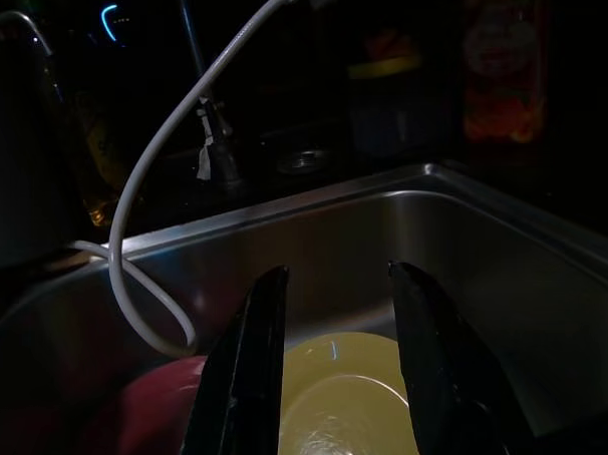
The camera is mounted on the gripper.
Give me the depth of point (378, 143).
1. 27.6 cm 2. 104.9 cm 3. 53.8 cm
3.
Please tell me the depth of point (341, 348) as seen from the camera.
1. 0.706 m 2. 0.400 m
2.
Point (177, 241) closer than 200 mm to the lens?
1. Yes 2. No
2.
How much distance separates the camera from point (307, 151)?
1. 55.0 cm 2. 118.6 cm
1.
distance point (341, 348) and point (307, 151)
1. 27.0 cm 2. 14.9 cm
1.
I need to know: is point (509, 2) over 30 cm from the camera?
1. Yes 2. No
1.
